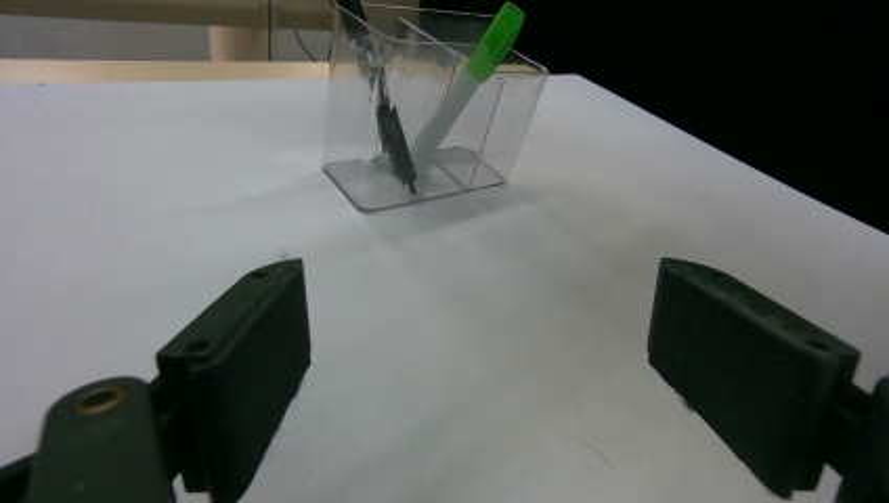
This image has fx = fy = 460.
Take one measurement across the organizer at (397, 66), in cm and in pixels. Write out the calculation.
Physical size: about 13.0 cm
Edge pixels: (328, 103), (529, 120)
Size in the image = sqrt((529 - 328)^2 + (120 - 103)^2) = 202 px
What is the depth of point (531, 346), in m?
0.217
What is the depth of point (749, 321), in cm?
7.3
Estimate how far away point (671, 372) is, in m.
0.090
